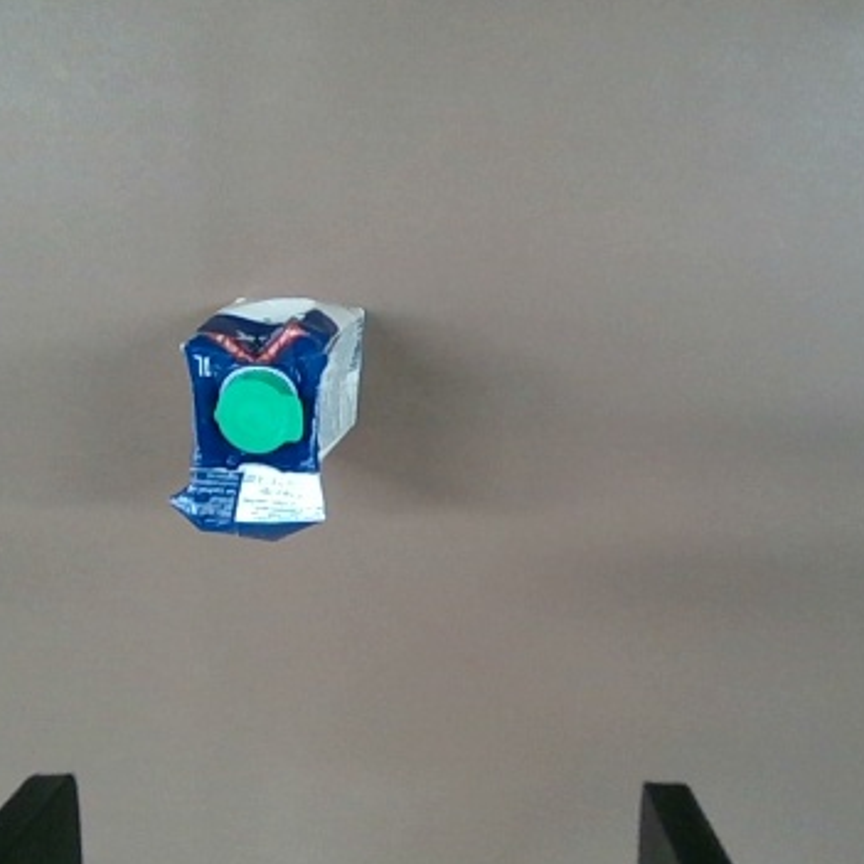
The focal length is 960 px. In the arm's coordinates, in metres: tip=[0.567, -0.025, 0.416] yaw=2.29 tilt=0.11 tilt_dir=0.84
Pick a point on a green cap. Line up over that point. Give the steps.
Green cap: at (259, 412)
Where the gripper would land: (397, 404)
Offset right in the picture ≈ -0.050 m
Offset up in the picture ≈ 0.031 m
Picture right, in the arm's axes = (cos(yaw), sin(yaw)) = (cos(2.29), sin(2.29)) = (-0.659, 0.752)
Picture up, in the arm's axes = (-sin(yaw), cos(yaw)) = (-0.752, -0.659)
Move = offset right * picture right + offset up * picture up = -0.050 * (-0.659, 0.752) + 0.031 * (-0.752, -0.659) = (0.010, -0.058) m
New position = tip + move = (0.567, -0.025) + (0.010, -0.058) = (0.577, -0.083) m
Distance to move = sqrt(0.010^2 + (-0.058)^2) = 0.059 m
Lined up before the move (within 0.02 m)? 0.059 >= 0.02, so no
